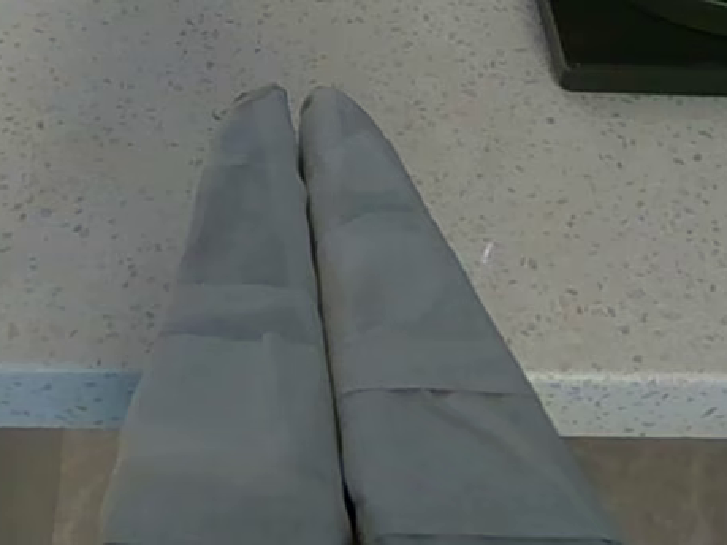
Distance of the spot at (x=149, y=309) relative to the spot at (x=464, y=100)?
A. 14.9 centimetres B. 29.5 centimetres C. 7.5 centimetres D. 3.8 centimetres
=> A
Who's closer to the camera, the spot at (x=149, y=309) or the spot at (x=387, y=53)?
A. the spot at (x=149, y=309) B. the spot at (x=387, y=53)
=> A
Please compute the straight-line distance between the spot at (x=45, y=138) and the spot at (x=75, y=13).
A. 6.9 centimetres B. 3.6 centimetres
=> A
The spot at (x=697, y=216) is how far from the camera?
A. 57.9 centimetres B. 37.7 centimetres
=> B
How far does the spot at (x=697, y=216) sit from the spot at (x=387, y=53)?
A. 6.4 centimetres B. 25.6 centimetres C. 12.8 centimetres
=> C
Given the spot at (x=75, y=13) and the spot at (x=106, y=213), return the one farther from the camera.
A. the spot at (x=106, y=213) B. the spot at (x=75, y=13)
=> B
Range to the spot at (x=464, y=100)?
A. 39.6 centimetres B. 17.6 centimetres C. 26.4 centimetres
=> A
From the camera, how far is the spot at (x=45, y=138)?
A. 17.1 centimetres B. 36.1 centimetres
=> B
